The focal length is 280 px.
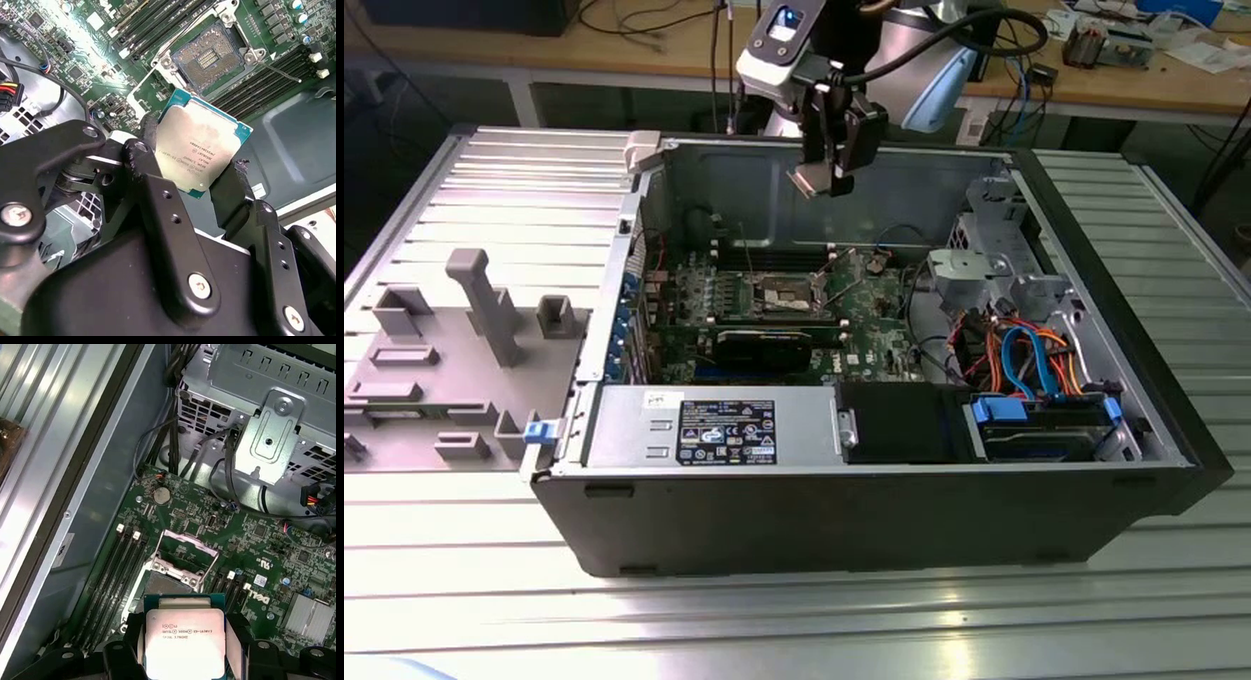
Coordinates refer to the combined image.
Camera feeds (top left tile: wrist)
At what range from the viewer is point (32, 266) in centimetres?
6.4

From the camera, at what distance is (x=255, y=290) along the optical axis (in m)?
0.078

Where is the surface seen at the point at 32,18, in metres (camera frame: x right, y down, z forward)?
(-0.132, -0.145, 0.267)

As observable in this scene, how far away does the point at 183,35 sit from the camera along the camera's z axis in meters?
0.268

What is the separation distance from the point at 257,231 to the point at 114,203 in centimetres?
5.7

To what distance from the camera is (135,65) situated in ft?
0.957

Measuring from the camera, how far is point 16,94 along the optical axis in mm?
275

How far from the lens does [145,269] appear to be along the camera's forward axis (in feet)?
0.224

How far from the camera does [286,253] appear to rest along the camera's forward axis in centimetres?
9.0

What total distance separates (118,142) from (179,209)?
0.052 metres

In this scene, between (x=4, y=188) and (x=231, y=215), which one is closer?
(x=4, y=188)

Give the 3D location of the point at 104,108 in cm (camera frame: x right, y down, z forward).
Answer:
(-7.4, -6.9, 32.1)

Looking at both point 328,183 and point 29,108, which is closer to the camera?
point 328,183

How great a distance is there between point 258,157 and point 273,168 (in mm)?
27

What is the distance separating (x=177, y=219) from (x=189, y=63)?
0.240m

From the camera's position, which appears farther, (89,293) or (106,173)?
(106,173)

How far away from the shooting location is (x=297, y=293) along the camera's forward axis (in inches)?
2.98
